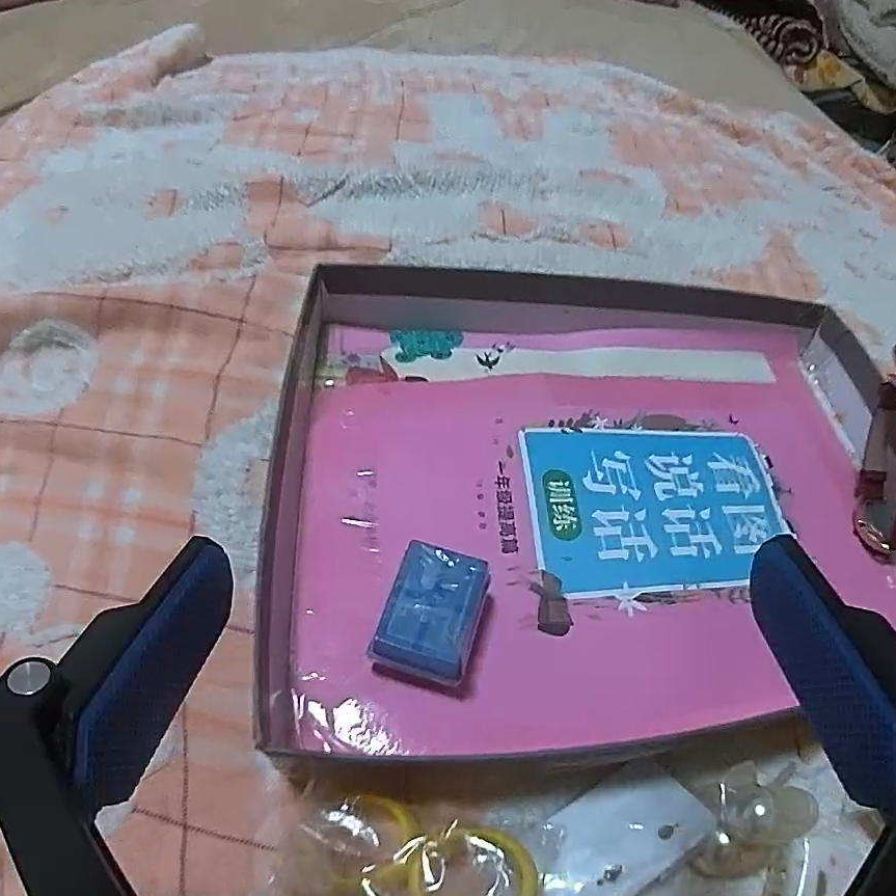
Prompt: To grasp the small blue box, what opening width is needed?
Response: 3.1 centimetres

